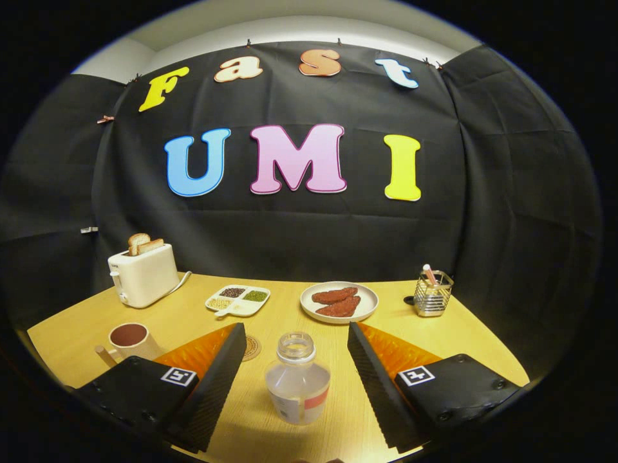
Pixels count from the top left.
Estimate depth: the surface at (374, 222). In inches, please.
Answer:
29.9 inches from the camera.
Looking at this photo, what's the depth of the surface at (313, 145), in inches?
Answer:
Looks like 28.4 inches.
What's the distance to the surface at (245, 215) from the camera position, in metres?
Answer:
0.753 metres from the camera.
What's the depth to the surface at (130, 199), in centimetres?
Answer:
Around 74.0 centimetres.
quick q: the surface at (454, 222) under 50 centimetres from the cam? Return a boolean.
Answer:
False
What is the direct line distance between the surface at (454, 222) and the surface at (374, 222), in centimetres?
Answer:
I'd say 40.1 centimetres.
